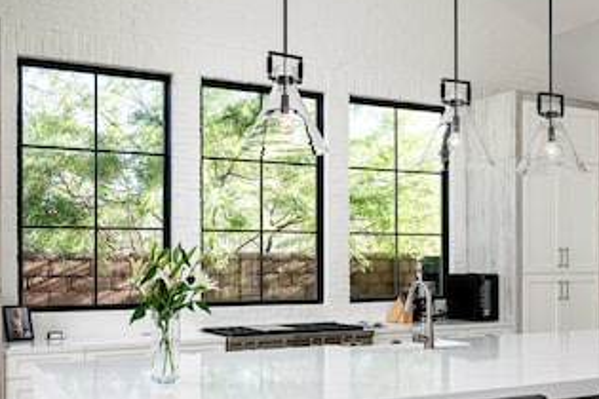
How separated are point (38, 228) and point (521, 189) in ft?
12.0

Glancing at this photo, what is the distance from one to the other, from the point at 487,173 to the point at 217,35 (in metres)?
2.51

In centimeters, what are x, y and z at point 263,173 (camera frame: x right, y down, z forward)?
(-27, -19, 634)

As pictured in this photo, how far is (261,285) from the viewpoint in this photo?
6.26 metres

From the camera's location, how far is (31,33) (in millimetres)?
5598

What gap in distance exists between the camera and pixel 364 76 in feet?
21.9

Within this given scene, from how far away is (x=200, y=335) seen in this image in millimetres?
5611

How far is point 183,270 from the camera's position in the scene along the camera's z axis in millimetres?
2965

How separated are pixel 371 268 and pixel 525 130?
5.70 ft

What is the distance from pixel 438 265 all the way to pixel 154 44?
2948mm

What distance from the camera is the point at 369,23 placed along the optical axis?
6.74m

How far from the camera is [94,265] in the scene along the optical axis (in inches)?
226

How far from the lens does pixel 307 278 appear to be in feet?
21.1

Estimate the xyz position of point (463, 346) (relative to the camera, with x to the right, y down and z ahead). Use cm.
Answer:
(83, 75, 403)

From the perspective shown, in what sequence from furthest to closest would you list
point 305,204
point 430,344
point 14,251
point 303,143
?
point 305,204, point 14,251, point 430,344, point 303,143

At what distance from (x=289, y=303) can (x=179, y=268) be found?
343 centimetres

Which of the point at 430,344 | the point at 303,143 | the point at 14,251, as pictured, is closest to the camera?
the point at 303,143

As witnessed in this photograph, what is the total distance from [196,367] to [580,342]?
207 centimetres

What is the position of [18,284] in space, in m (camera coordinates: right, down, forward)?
(-1.79, 0.55, 5.45)

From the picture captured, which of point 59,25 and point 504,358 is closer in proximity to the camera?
point 504,358

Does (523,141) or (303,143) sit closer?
(303,143)

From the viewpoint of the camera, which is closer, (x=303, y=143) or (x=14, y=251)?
(x=303, y=143)

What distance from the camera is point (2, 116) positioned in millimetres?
5499
